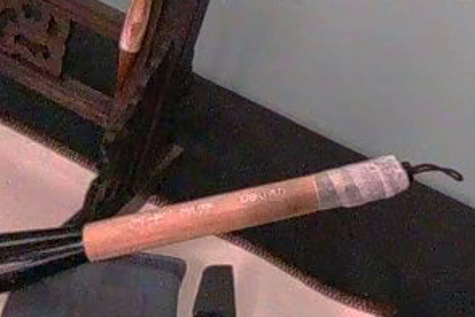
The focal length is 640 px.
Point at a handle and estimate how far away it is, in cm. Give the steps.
Position in the image: (363, 182)
Opposite edges: (83, 246), (405, 173)
Size in the image = √((405 − 83)² + (246 − 173)²) = 330 px
Actual size ≈ 11.3 cm
Distance from the camera = focal length × actual size ÷ size in the image = 640 × 11.3 ÷ 330 = 21.9 cm
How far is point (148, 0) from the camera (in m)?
0.272
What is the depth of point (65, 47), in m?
0.307
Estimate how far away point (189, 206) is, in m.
0.223
